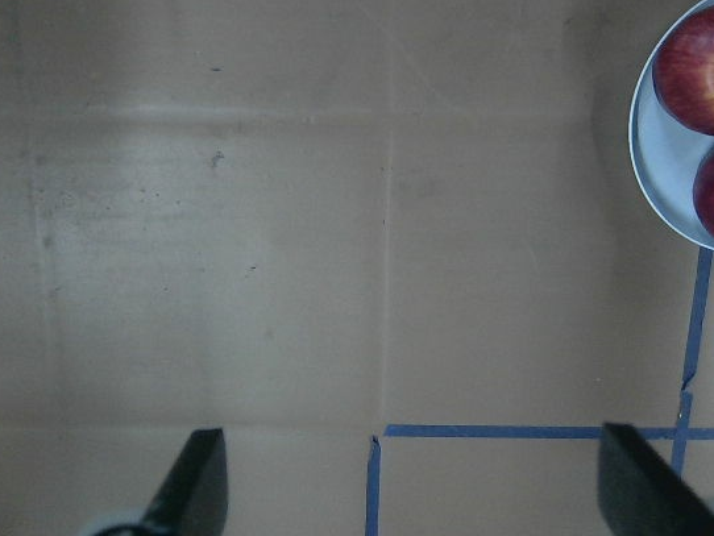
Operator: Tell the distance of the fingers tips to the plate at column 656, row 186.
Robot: 331 mm from the fingertips.
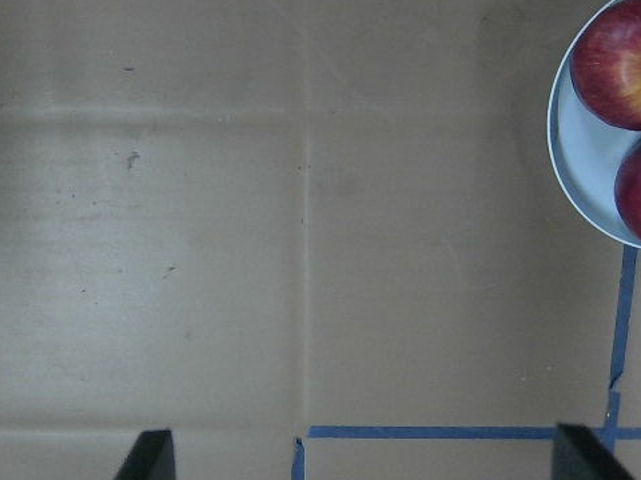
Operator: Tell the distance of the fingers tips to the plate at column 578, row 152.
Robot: 323 mm from the fingertips.
